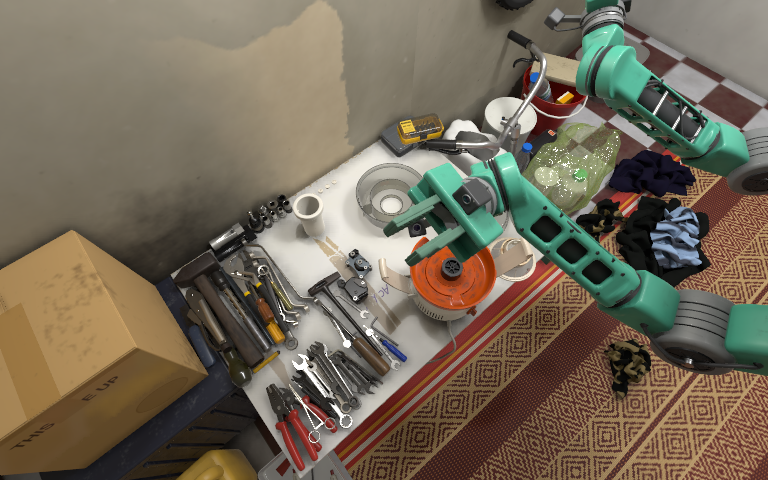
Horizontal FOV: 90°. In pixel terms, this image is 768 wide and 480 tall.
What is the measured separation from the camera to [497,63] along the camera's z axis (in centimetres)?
147.6

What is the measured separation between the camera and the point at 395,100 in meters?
1.15

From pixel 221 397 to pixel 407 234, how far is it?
60.4 cm

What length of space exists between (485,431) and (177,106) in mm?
1194

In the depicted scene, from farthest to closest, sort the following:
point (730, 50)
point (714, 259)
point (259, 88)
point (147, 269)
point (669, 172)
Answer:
point (730, 50), point (669, 172), point (714, 259), point (147, 269), point (259, 88)

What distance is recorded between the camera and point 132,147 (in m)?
0.71

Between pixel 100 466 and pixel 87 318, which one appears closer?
pixel 87 318

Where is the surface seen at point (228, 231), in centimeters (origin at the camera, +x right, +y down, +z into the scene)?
(-41.7, -2.3, 103.4)

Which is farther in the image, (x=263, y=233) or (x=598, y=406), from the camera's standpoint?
(x=598, y=406)

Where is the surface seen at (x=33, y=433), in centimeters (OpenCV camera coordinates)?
(-55.4, 30.6, 61.0)

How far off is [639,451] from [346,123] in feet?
4.30

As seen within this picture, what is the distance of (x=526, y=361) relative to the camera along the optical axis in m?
1.29

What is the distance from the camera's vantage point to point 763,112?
183.2 cm

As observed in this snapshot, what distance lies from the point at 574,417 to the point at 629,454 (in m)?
0.18

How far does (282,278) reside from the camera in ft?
3.31

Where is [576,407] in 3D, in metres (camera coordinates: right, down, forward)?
(0.613, 0.534, 1.229)

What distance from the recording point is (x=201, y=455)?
1092 mm

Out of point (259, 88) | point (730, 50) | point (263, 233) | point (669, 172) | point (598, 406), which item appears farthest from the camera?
point (730, 50)

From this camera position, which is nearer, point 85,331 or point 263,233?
point 85,331

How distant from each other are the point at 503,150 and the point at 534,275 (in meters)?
0.48

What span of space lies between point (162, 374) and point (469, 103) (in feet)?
4.46

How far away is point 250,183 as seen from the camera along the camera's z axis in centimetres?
98.1

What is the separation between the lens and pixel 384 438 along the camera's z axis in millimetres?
1188
